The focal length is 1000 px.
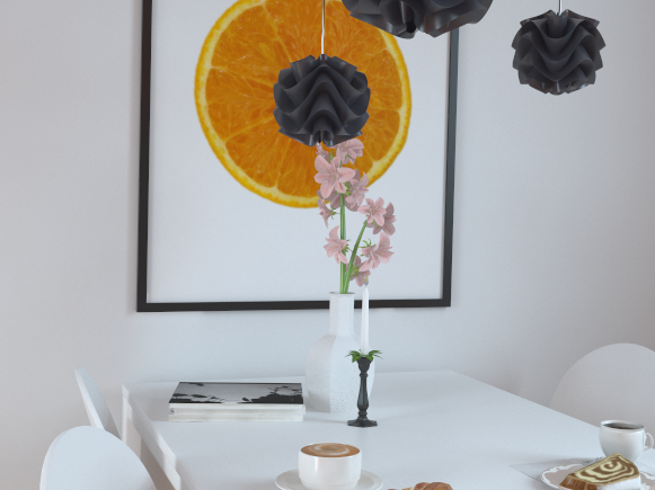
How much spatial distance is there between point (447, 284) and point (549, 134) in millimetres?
501

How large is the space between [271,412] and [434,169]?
881mm

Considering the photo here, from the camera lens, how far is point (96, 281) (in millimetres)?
2298

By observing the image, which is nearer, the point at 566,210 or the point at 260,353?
the point at 260,353

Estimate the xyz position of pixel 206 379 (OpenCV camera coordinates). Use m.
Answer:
(-0.29, 0.32, 2.40)

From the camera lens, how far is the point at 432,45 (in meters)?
2.53

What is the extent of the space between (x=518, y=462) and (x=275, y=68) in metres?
1.16

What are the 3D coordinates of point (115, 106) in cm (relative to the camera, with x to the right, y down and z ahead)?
(-48, -32, 229)

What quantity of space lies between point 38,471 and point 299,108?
3.71ft

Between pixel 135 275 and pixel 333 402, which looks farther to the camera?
pixel 135 275

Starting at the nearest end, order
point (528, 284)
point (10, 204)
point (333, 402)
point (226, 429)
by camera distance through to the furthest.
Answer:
point (226, 429) → point (333, 402) → point (10, 204) → point (528, 284)

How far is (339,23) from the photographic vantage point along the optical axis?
96.2 inches

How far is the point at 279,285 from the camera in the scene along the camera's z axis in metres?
2.43

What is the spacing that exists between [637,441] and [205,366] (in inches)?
43.6

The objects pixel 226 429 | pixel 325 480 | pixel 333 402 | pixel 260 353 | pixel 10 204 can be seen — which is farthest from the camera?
pixel 260 353

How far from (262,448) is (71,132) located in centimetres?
92

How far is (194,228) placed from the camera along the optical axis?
235cm

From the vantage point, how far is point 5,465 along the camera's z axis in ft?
7.40

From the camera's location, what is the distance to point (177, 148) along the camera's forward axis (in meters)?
2.33

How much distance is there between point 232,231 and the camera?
2.39m

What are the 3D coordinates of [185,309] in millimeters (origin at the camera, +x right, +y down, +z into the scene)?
(-331, 150, 2353)

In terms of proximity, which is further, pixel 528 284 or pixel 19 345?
pixel 528 284

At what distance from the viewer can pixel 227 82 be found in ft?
7.74
